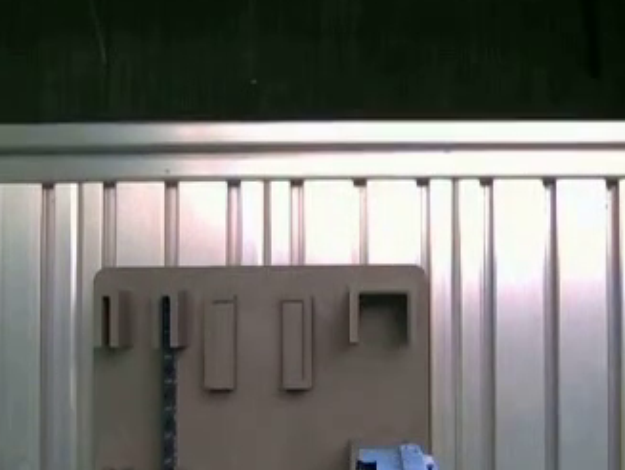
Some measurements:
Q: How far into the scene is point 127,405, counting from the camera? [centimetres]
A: ~46.4 cm
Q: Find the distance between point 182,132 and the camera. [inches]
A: ~19.2 in
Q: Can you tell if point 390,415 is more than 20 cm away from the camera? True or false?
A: true
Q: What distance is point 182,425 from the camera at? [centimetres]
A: ~45.9 cm
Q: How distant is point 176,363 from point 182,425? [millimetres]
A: ~37 mm
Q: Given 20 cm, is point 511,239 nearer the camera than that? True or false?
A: false
